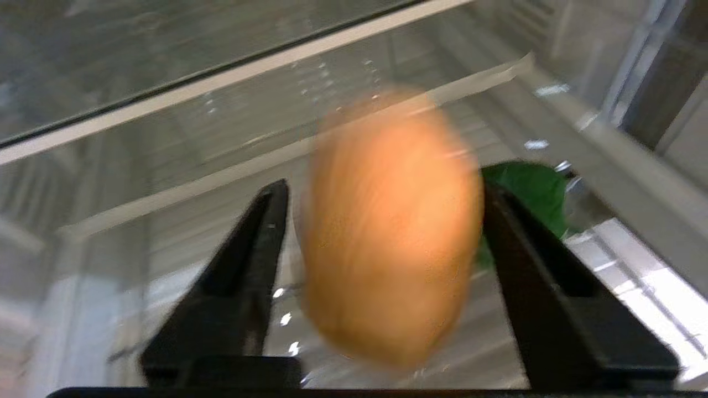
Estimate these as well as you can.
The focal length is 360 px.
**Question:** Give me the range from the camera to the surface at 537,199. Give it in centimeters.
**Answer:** 22.1 centimeters.

